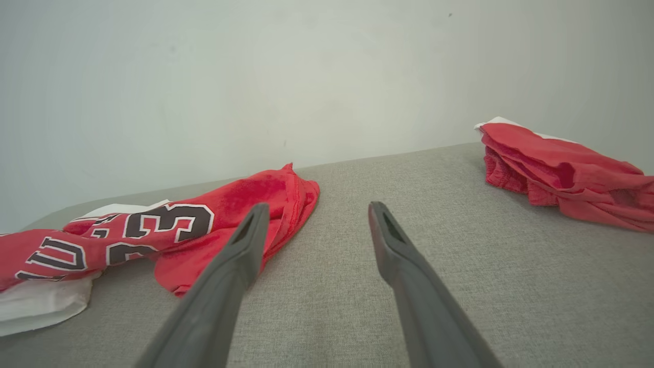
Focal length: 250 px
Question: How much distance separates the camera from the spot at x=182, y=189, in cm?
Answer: 47.7 cm

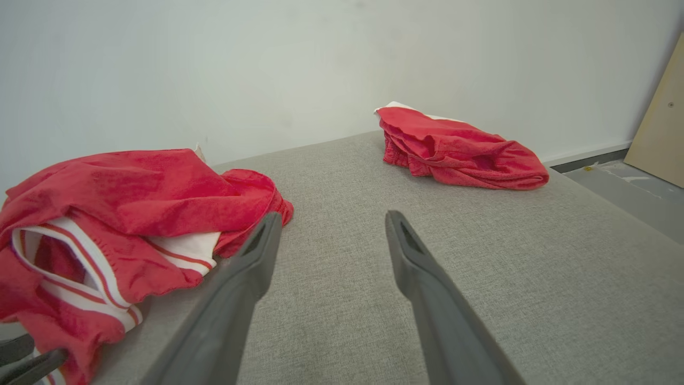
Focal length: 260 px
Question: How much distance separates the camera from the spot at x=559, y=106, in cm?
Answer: 71.7 cm

